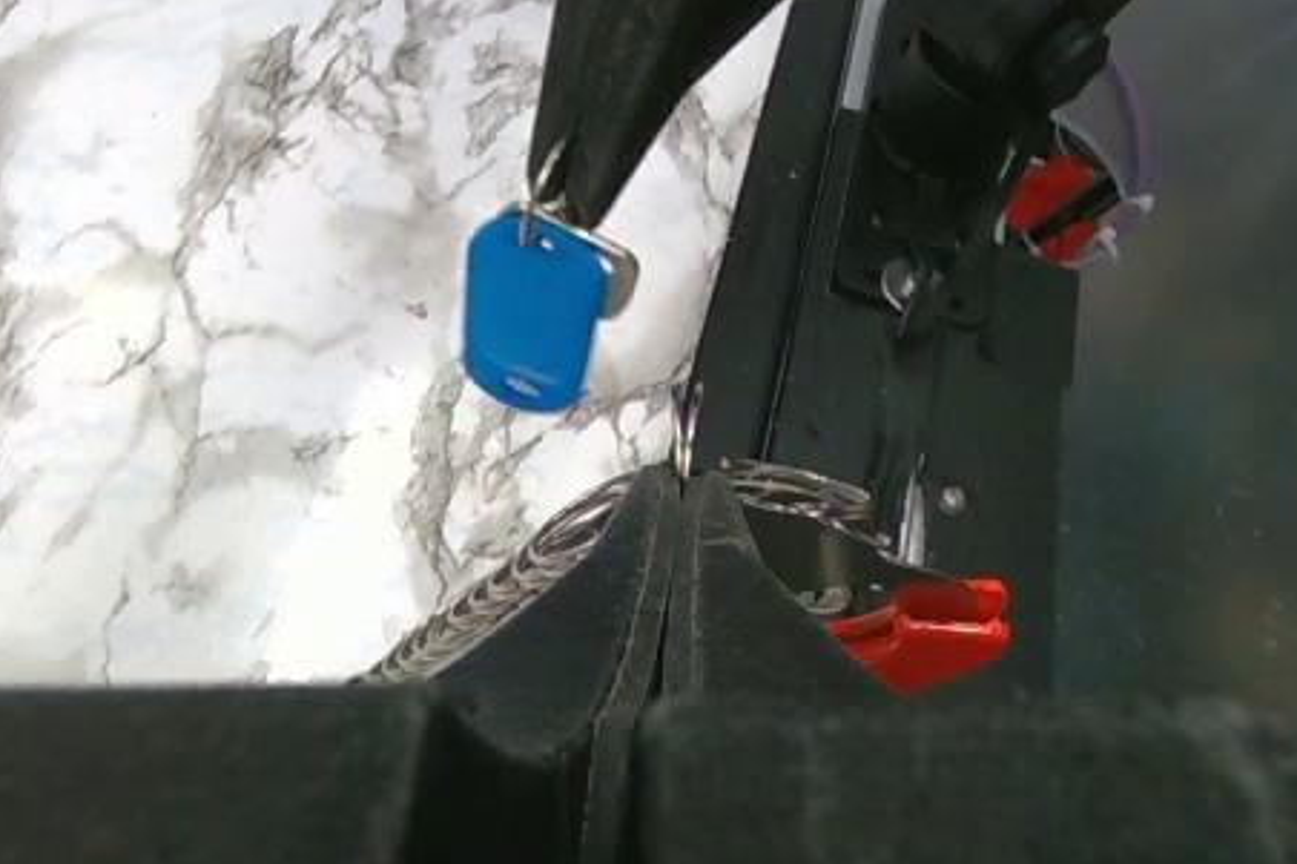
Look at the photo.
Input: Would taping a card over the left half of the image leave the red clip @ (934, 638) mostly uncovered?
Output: yes
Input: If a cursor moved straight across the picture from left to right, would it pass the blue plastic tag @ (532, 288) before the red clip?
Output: yes
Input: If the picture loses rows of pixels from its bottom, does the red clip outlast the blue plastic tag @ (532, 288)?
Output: no
